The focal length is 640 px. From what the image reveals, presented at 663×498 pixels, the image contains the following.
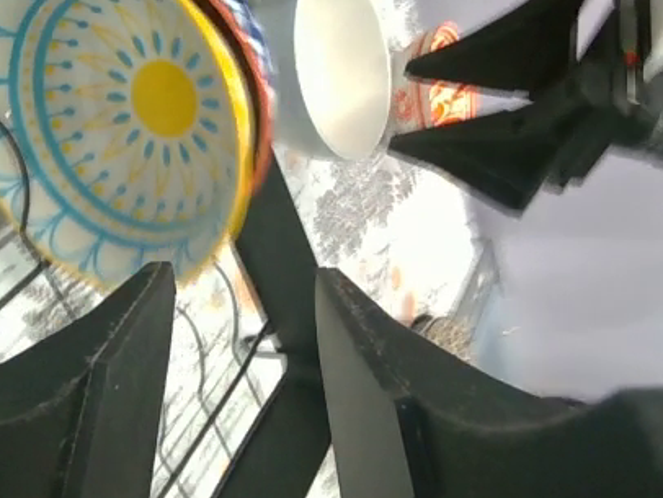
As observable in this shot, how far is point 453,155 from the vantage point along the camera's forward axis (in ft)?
1.144

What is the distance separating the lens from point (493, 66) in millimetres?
374

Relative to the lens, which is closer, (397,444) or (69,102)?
(397,444)

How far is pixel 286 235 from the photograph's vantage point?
32.5 centimetres

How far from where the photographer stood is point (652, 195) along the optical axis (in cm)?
71.5

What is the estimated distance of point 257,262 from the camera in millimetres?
335

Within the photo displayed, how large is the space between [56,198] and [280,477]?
0.605ft

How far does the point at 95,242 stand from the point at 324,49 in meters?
0.250

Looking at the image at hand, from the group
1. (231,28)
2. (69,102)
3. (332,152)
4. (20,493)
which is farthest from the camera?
(332,152)

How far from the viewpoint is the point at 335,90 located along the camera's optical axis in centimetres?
43.0

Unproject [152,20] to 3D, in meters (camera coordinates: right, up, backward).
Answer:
(-0.058, 0.075, -0.200)

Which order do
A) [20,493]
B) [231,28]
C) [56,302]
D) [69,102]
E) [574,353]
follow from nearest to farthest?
[20,493]
[231,28]
[69,102]
[56,302]
[574,353]

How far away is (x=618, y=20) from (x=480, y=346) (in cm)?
54.0

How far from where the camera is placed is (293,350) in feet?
1.205

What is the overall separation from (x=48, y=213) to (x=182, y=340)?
12.4 centimetres

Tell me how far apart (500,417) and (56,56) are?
0.687ft

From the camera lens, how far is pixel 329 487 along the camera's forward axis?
48.3cm

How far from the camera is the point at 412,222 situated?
0.619 m

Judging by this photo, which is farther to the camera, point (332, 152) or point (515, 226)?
point (515, 226)

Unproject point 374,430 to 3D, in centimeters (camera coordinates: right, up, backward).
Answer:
(0.5, -2.3, -8.5)

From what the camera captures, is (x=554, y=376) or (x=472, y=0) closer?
(x=472, y=0)

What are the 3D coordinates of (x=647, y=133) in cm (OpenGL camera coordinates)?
(14.7, 5.5, -31.6)

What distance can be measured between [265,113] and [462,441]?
0.167m
